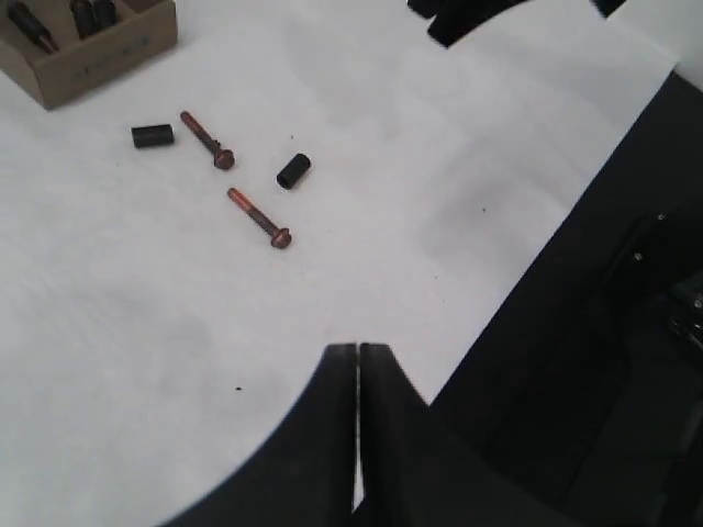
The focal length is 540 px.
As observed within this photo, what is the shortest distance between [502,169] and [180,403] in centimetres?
38.2

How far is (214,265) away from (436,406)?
208mm

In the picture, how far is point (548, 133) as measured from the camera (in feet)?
2.005

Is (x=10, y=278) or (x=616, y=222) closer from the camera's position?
(x=10, y=278)

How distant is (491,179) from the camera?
1.823ft

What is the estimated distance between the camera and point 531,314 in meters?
0.485

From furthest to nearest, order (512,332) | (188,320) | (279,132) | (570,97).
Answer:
(570,97) → (279,132) → (512,332) → (188,320)

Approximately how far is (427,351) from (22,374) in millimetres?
292

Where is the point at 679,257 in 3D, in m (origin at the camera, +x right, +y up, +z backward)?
(0.301, -0.016, -0.504)

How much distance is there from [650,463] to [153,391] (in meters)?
0.393

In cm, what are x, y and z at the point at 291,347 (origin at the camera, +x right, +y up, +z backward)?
(-4.7, -8.3, -41.9)

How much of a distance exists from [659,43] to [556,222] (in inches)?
14.80

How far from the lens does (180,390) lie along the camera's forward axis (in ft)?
1.261

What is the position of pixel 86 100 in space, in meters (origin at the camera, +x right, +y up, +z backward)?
(-0.238, 0.125, -0.490)

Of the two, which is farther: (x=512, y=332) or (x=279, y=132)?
(x=279, y=132)

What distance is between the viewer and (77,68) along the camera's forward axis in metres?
0.469

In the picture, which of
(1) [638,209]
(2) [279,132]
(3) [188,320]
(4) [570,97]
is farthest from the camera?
(4) [570,97]

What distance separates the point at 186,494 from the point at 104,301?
150mm

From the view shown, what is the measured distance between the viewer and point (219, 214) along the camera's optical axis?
1.517 ft

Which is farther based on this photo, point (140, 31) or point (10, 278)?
point (140, 31)

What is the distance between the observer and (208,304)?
16.55 inches

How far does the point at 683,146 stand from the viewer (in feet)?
2.156

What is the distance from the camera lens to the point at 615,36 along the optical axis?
2.428 feet
